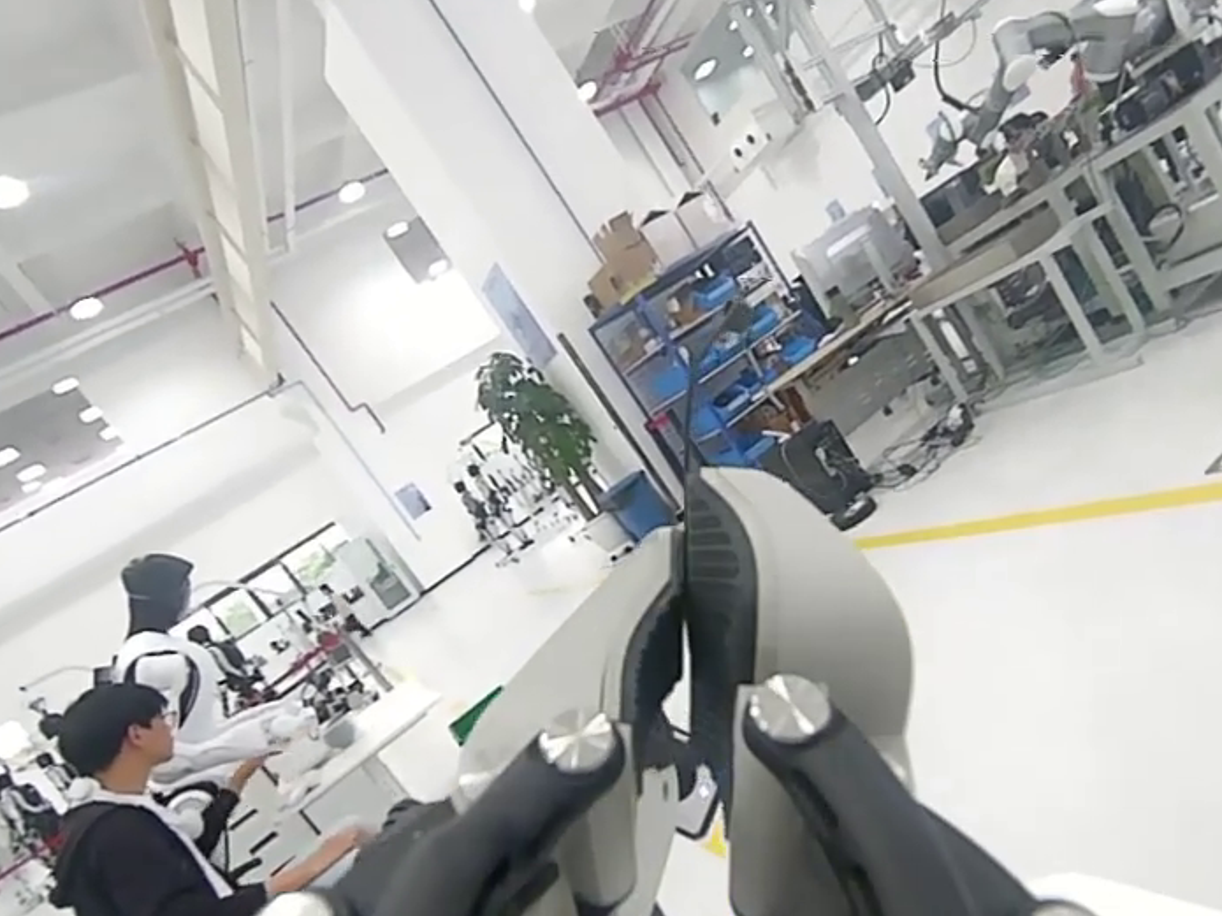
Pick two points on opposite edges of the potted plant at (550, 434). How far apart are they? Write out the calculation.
Real span ≈ 106.2 cm
Opposite edges: (482, 366), (593, 477)
Span in the image = √((593 - 482)² + (477 - 366)²) = 157 px
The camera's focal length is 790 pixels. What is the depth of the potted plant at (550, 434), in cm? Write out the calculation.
Distance = focal length · real span / span in the image = 790 · 106.2 / 157 = 534.4 cm
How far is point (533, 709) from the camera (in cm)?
9.4
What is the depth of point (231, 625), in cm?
565.9
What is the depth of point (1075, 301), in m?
3.46
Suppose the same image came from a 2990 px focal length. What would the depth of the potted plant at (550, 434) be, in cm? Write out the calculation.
Distance = focal length · real span / span in the image = 2990 · 106.2 / 157 = 2022.5 cm
